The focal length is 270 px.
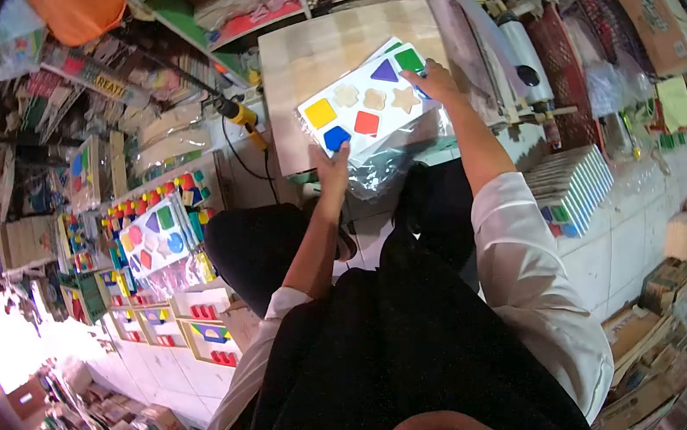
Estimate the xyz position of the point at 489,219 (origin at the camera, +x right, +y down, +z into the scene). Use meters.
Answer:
(0.177, 0.007, 0.289)

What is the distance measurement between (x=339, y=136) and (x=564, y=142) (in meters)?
0.891

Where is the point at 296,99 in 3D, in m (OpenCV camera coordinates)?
(-0.114, -0.270, 0.575)

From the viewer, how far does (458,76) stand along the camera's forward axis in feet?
1.737

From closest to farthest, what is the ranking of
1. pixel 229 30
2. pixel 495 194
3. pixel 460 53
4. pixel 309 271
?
pixel 495 194 < pixel 309 271 < pixel 460 53 < pixel 229 30

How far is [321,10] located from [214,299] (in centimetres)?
113.9

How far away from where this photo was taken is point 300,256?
427 mm

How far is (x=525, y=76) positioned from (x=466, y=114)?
134mm

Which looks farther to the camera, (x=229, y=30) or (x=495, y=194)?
(x=229, y=30)

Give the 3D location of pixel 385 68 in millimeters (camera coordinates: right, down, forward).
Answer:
(90, -318, 510)

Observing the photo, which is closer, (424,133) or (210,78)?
(424,133)

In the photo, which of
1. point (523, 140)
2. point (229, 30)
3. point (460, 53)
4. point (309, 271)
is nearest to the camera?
point (309, 271)

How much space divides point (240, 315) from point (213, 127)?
732 millimetres

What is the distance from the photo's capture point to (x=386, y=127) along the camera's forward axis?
1.716 feet

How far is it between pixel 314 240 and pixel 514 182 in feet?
1.040

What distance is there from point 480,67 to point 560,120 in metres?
0.555

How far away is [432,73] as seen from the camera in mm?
463

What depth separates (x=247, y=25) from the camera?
53.4 cm

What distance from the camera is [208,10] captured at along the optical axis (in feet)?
1.520

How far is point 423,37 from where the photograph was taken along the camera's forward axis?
532 mm

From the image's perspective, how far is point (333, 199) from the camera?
0.462m

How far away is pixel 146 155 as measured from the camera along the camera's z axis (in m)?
0.863
